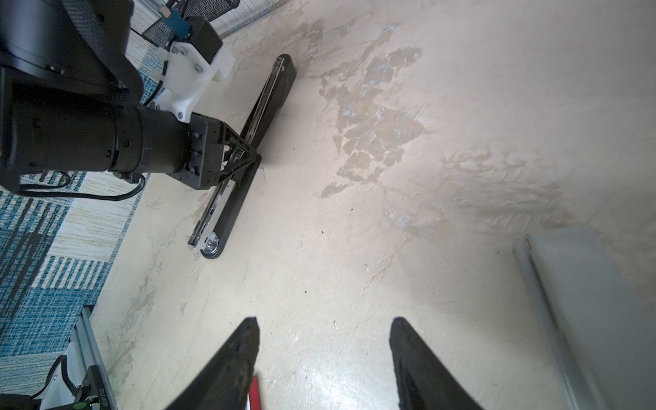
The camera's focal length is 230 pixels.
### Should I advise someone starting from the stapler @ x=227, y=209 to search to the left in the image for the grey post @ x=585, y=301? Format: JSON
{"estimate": "no"}

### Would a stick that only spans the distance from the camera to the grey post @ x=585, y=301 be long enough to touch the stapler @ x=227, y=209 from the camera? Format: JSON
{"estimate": "no"}

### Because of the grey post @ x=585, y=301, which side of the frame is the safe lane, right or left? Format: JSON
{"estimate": "left"}

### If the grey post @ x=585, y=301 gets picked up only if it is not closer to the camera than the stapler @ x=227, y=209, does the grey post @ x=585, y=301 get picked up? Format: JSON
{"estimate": "no"}

